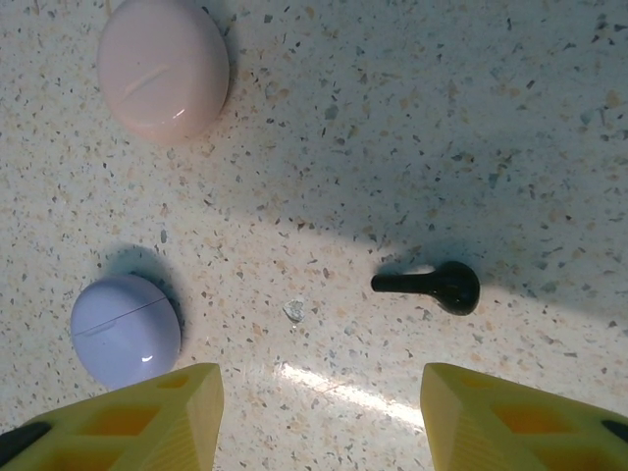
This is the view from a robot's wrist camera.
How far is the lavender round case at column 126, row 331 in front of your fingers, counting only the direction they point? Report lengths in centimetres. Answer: 4.8 cm
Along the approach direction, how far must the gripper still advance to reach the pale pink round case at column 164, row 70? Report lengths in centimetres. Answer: 6.7 cm
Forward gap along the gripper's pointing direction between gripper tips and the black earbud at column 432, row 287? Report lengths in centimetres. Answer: 3.1 cm
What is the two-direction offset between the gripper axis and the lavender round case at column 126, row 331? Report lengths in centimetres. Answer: 7.4 cm to the left, 2.5 cm down
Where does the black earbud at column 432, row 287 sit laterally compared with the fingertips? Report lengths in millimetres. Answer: 34 mm to the right
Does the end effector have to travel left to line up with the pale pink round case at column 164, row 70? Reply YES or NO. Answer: YES
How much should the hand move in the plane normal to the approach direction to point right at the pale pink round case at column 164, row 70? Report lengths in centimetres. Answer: 5.1 cm to the left, 6.7 cm up
